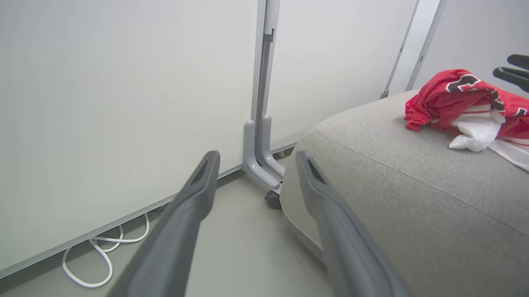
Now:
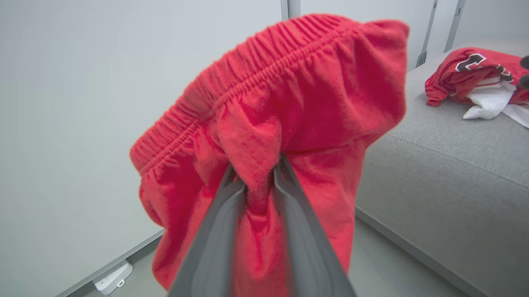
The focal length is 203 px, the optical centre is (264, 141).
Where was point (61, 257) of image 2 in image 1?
out of view
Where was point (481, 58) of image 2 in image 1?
[475, 80]
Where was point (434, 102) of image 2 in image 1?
[415, 126]
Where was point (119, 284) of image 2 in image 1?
out of view
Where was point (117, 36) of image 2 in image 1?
out of view
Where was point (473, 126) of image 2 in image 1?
[460, 156]
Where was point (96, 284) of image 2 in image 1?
out of view
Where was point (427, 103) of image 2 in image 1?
[407, 126]
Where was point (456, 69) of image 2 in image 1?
[446, 89]
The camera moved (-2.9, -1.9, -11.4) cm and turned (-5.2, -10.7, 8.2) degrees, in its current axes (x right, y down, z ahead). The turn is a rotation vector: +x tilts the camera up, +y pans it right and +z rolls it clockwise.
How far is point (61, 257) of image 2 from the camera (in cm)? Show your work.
In image 1: out of view, so can't triangulate
Depth ≈ 46.7 cm
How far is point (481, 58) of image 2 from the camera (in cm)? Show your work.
In image 1: (475, 80)
Lens distortion: too large to triangulate
Depth ≈ 32.7 cm
